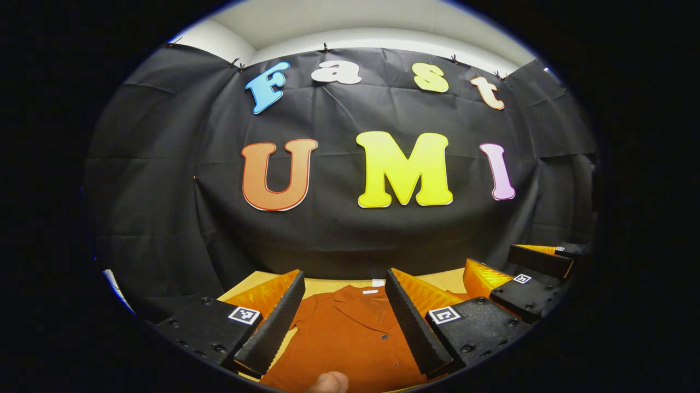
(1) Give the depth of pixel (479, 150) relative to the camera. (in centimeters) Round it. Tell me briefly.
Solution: Seen from the camera, pixel (479, 150) lies at a depth of 58 centimeters.
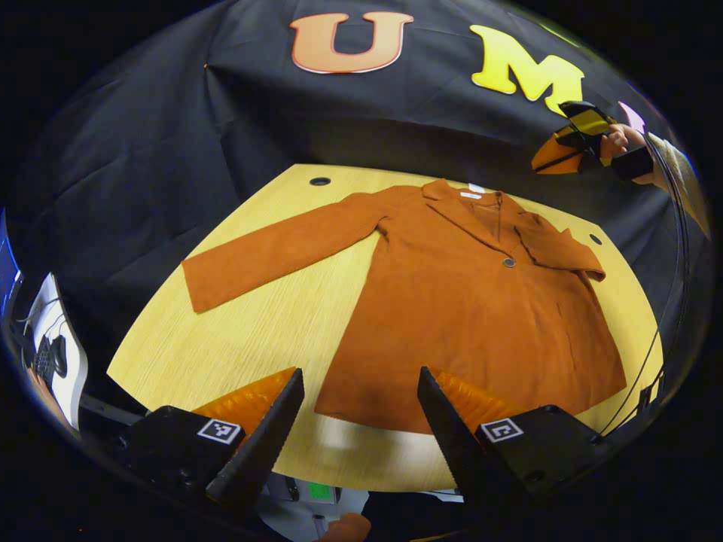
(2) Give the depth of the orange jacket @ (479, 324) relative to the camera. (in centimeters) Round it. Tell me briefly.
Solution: Seen from the camera, the orange jacket @ (479, 324) lies at a depth of 26 centimeters.
